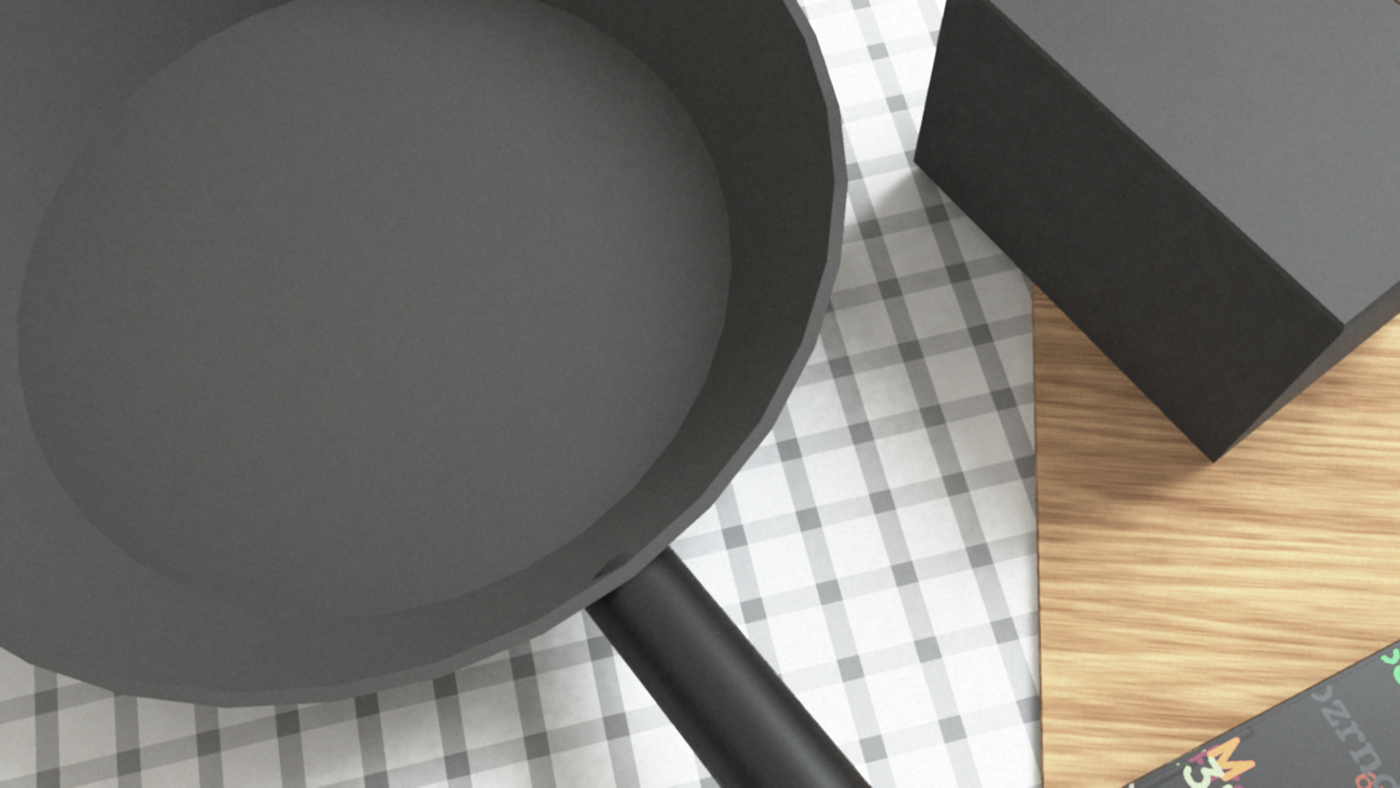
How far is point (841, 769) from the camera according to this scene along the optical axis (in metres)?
0.226

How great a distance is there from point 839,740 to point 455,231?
16.1 cm

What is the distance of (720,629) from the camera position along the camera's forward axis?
0.794 ft

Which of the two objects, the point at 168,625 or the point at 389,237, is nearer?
the point at 168,625

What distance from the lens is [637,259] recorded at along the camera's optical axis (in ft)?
1.059

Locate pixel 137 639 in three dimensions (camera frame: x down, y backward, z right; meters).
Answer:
(0.051, -0.262, -0.118)

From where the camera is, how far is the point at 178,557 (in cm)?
29.6

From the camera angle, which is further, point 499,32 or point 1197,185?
point 499,32

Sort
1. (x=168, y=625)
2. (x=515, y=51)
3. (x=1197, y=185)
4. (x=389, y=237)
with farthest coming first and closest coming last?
(x=515, y=51) → (x=389, y=237) → (x=168, y=625) → (x=1197, y=185)

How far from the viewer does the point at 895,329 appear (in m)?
0.316

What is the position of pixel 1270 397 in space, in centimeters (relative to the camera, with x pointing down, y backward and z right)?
(0.1, -26.0, 11.9)

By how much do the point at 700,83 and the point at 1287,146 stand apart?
149 millimetres

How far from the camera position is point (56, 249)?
33.1cm

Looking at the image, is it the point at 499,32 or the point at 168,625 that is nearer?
the point at 168,625

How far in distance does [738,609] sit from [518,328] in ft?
0.296

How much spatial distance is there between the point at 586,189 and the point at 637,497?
9.1 cm

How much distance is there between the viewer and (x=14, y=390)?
1.029 feet

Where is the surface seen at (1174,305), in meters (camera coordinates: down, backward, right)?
(-0.019, -0.270, 0.102)

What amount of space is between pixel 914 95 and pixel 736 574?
14.3 cm

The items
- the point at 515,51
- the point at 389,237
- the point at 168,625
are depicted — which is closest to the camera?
the point at 168,625

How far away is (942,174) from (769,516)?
0.100 meters

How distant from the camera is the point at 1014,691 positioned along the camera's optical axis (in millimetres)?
280

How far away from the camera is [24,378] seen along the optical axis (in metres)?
0.317
